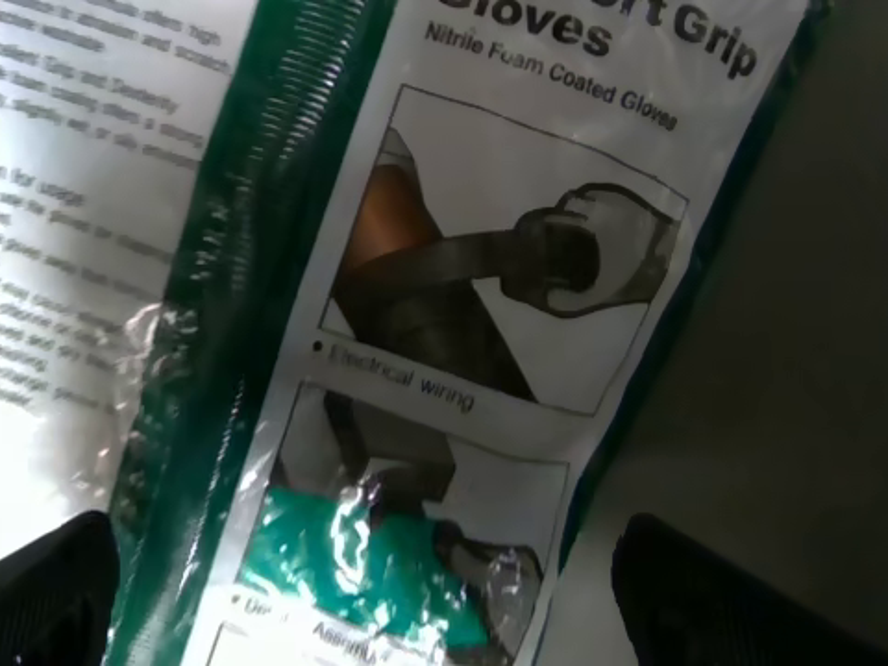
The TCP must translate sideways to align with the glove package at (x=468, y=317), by 0.017 meters to the right.
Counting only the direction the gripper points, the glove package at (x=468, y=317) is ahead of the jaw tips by 0.013 meters.
